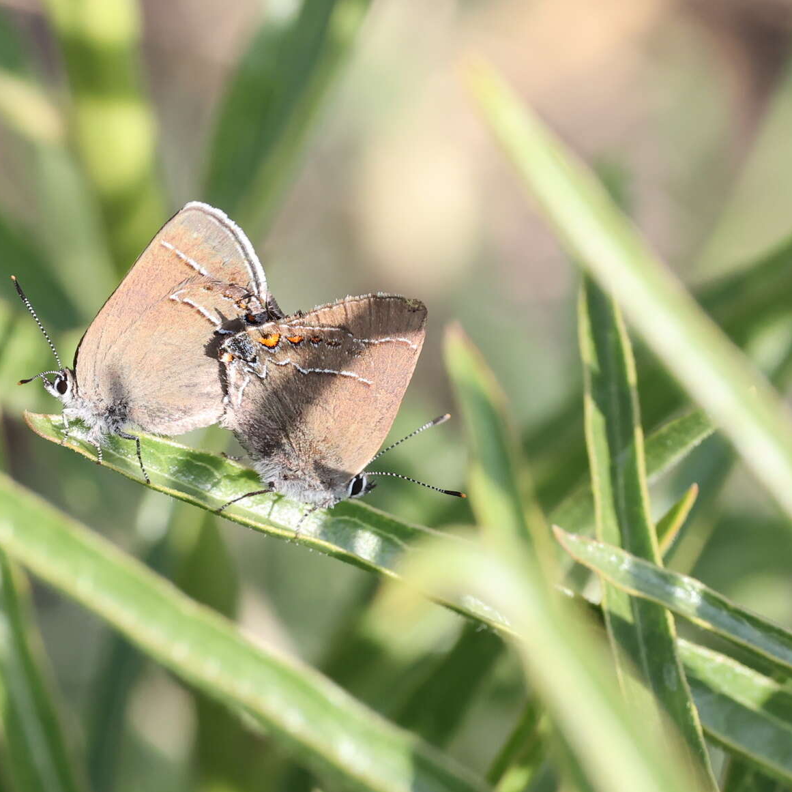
Question: Depth estimate for the green plant stem at pixel (108, 98), please.
Answer: 12.1 cm

Question: How big is the mating butterfly pair along its longest side?
Answer: 3.5 cm

Question: What depth would a depth sensor at the camera report for the mating butterfly pair?
Answer: 12.2 cm

